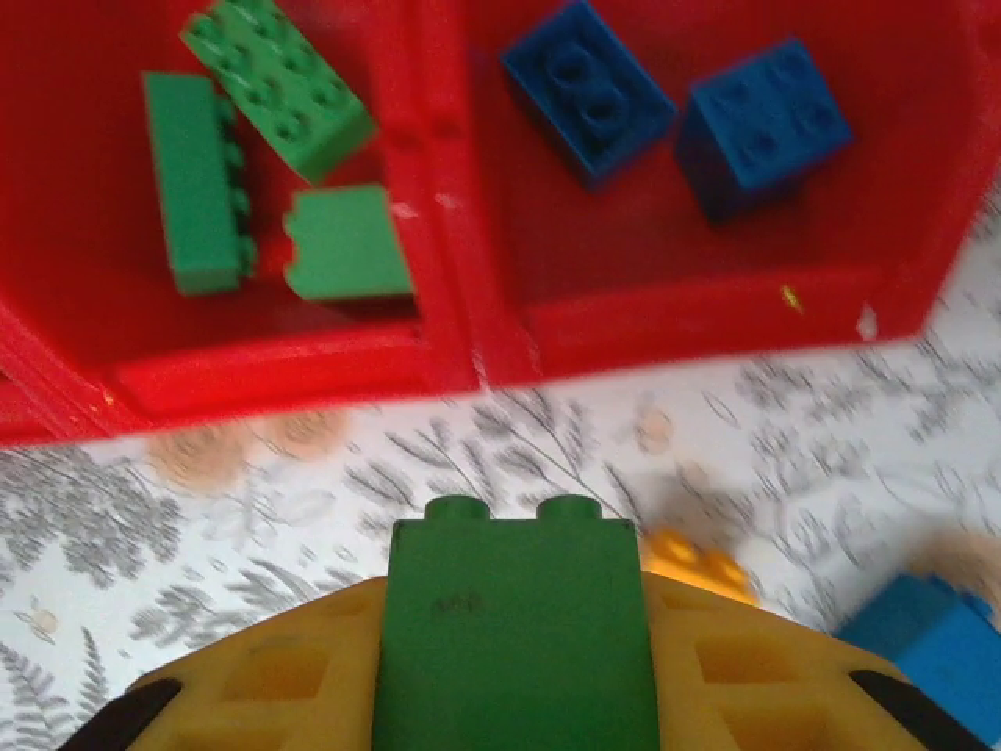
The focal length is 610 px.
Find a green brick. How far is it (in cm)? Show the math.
Position in the image: (287, 89)
Opposite edges: (243, 111), (314, 49)
Size in pixels = √((314 − 243)² + (111 − 49)²) = 94 px
True size ≈ 3.1 cm
Depth = focal length × true size ÷ size in pixels = 610 × 3.1 ÷ 94 = 20.1 cm
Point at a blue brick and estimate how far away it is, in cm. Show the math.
Position in the image: (571, 71)
Opposite edges: (537, 28), (637, 154)
Size in pixels = √((637 − 537)² + (154 − 28)²) = 161 px
True size ≈ 5.0 cm
Depth = focal length × true size ÷ size in pixels = 610 × 5.0 ÷ 161 = 18.9 cm
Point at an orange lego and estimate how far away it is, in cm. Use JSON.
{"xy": [673, 556], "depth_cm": 17.1}
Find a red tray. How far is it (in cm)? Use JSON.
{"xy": [548, 277], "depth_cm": 20.3}
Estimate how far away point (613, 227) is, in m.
0.202
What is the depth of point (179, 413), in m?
0.185
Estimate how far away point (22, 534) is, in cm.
22.8
